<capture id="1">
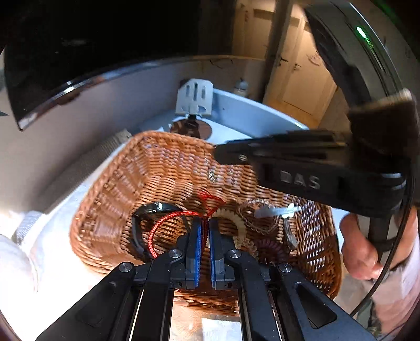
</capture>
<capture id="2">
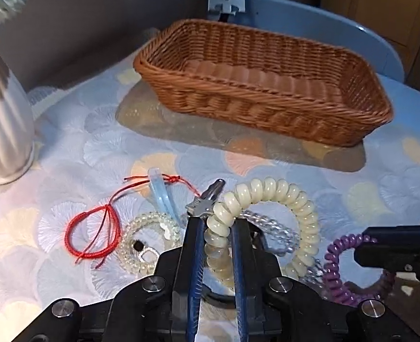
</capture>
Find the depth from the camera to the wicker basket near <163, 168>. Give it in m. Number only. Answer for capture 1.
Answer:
0.237
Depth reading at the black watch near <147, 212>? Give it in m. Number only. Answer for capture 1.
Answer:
0.147
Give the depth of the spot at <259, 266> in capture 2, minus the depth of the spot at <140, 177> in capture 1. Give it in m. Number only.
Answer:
-0.124
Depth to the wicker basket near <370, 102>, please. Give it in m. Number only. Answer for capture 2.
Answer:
0.312
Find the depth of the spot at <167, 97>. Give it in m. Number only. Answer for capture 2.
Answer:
0.322
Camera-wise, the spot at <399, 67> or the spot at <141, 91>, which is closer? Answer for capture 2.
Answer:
spot at <141, 91>
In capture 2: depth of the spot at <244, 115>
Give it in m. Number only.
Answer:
0.324
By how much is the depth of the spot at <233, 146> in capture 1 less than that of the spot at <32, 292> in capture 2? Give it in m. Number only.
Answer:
0.056
